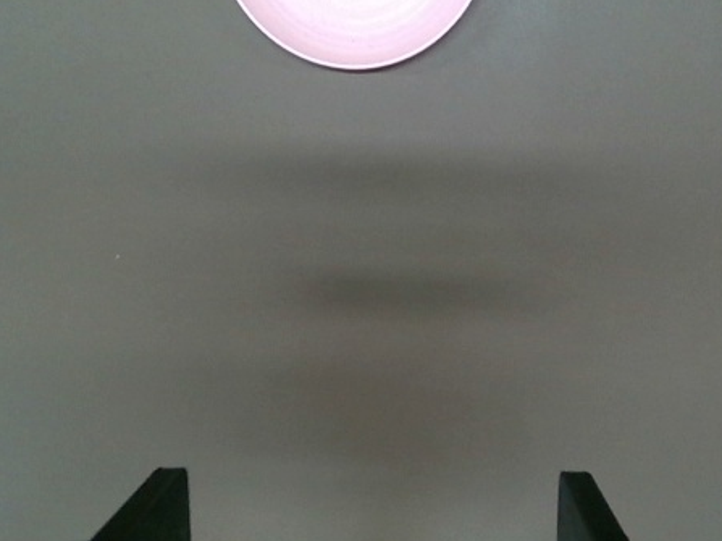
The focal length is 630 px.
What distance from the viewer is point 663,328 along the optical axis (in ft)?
1.73

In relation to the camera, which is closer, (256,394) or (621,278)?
(621,278)

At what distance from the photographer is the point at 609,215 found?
500 millimetres

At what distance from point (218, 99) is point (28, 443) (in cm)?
38.2

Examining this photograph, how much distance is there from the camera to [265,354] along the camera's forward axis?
0.57 meters

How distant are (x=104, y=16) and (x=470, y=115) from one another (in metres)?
0.29

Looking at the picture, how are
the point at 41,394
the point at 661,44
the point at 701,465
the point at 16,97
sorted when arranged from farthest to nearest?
1. the point at 41,394
2. the point at 701,465
3. the point at 16,97
4. the point at 661,44

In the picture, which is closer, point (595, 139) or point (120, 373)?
point (595, 139)

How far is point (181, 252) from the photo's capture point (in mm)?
547

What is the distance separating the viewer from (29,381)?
0.60 metres

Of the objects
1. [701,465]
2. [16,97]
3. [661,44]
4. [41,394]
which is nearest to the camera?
[661,44]

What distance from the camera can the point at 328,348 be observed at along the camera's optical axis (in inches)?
22.17

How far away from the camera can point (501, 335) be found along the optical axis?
54.3 centimetres

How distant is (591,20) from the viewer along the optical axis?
454 mm

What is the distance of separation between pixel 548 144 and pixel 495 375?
0.685 feet

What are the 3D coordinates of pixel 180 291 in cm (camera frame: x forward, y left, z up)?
(55.9, 15.6, -1.8)

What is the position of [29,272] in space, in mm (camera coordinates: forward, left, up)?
(566, 285, -1)

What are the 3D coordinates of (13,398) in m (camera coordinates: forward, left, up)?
(0.610, 0.320, -0.117)

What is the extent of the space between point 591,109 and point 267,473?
441mm

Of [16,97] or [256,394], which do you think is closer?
[16,97]

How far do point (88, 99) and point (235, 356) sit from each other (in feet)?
0.81

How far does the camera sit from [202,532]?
0.64 metres

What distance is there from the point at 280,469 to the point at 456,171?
32.7 centimetres
